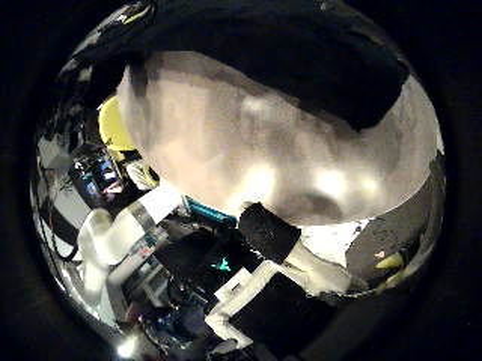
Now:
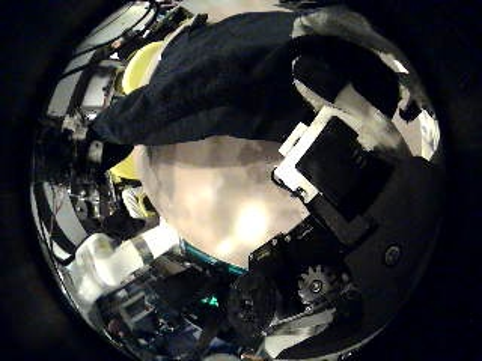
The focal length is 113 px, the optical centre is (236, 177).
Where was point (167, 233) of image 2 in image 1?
[168, 193]
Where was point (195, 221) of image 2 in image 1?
[189, 164]
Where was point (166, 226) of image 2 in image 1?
[165, 185]
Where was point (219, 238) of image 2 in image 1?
[223, 181]
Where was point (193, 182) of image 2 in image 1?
[181, 105]
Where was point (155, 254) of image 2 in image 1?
[157, 219]
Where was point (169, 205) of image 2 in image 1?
[159, 152]
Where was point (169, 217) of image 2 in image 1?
[165, 171]
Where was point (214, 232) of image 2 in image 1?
[216, 172]
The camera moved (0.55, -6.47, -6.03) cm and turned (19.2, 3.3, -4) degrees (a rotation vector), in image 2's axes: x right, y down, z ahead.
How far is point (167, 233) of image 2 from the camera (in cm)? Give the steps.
Same point in image 1: (168, 193)
Lens distortion: too large to triangulate
Depth ≈ 33.8 cm
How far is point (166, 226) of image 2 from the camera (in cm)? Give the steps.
Same point in image 1: (165, 185)
Lens distortion: too large to triangulate
Depth ≈ 35.9 cm
